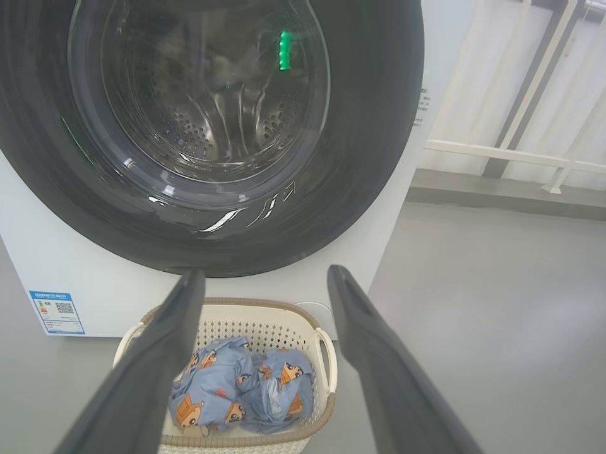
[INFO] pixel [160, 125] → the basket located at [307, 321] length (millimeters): 386
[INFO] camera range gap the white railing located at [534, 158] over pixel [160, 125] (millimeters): 1181
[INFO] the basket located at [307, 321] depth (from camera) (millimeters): 532
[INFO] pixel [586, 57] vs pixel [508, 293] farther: pixel [586, 57]
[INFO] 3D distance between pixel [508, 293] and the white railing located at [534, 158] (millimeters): 989
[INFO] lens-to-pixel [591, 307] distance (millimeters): 965
